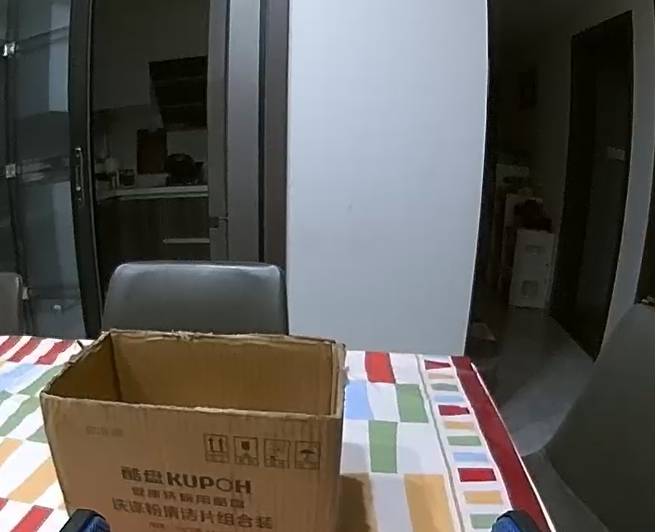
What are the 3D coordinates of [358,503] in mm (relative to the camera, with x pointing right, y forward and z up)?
(32, 439, -226)

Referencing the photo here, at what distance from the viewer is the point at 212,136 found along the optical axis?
175.9cm

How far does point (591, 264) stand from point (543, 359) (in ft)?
2.463

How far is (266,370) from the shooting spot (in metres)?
0.462

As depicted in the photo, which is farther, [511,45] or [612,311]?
[511,45]

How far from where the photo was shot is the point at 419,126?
1451 mm

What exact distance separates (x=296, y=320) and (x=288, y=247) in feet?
0.791

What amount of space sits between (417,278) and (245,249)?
606 millimetres

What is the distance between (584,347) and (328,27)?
247.3cm

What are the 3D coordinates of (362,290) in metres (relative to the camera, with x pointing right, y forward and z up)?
(0.109, 1.575, -0.076)

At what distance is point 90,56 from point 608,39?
2835mm

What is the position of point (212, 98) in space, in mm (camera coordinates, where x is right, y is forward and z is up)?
(-402, 1719, 627)

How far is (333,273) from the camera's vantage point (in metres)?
1.568

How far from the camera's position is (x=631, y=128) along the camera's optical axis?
2348 millimetres

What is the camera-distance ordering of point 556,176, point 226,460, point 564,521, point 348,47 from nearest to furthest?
point 226,460 < point 564,521 < point 348,47 < point 556,176

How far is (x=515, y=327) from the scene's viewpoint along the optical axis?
123.83 inches

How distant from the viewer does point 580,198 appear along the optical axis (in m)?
3.152

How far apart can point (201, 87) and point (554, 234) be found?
9.150 ft

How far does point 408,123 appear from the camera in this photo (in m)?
1.452

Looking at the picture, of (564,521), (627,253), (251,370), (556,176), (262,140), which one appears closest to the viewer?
(251,370)

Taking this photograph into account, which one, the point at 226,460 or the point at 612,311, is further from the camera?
the point at 612,311

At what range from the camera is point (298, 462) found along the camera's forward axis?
32.1 cm

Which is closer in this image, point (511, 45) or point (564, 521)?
point (564, 521)
